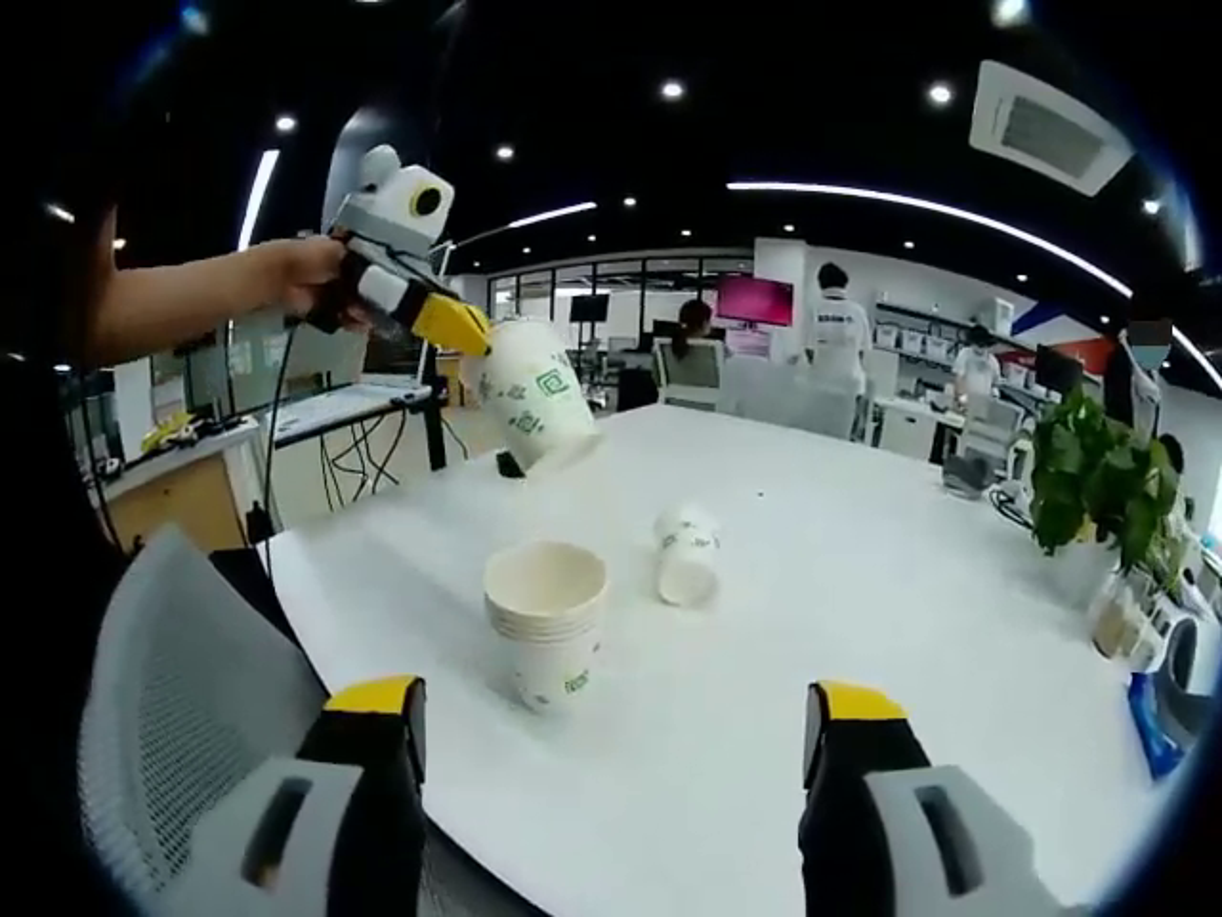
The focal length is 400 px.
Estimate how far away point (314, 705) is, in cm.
21.4
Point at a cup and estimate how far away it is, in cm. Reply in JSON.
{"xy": [527, 386], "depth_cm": 21.8}
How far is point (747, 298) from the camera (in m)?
2.73
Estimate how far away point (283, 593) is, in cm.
32.6
